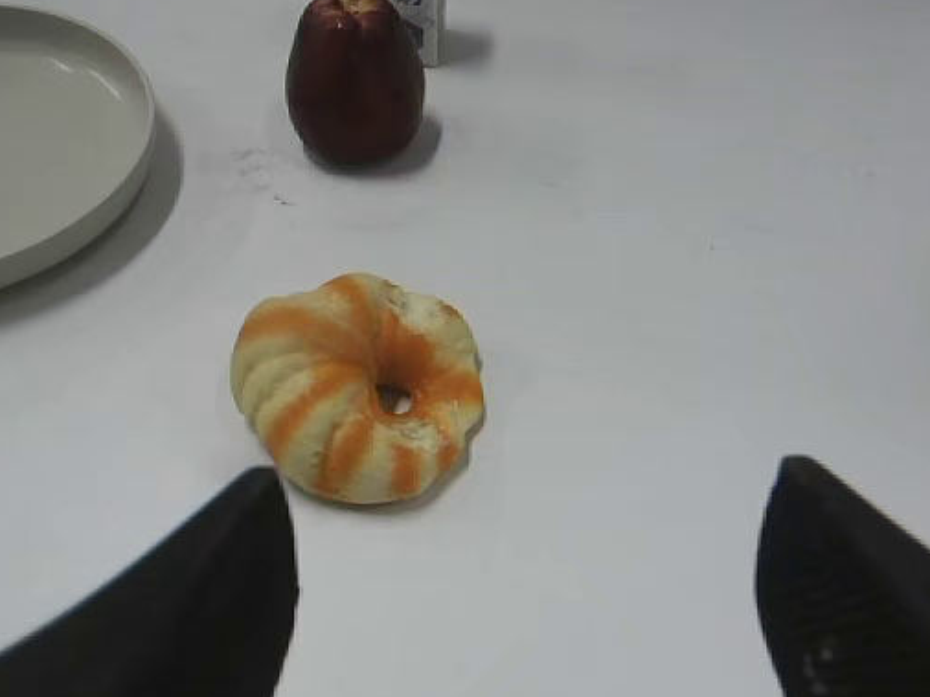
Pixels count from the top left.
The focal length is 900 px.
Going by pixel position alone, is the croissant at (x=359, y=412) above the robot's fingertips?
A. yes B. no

A. yes

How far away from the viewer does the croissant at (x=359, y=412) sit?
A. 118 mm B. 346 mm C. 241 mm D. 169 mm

B. 346 mm

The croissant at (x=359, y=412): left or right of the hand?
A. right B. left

B. left

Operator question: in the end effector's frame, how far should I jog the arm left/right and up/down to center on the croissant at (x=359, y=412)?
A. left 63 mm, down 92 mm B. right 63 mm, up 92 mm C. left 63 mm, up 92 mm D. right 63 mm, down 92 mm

A. left 63 mm, down 92 mm

